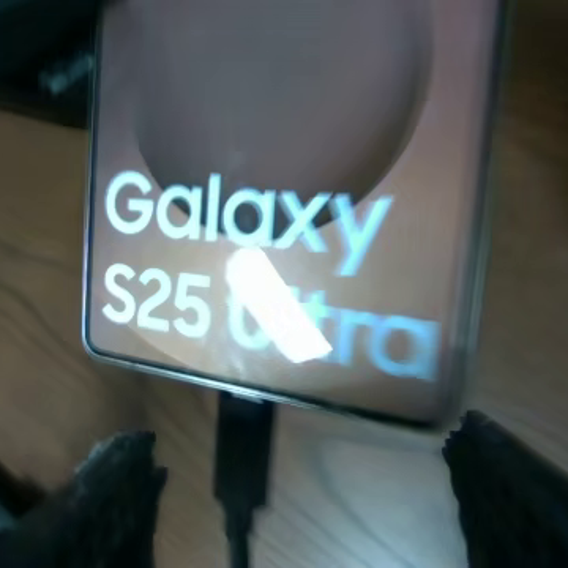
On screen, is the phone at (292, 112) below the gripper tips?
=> No.
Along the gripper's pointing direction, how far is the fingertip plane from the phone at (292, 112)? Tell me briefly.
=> 0.021 m from the fingertips.
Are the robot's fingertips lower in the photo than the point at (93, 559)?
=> No.
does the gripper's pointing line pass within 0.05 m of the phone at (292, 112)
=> No.
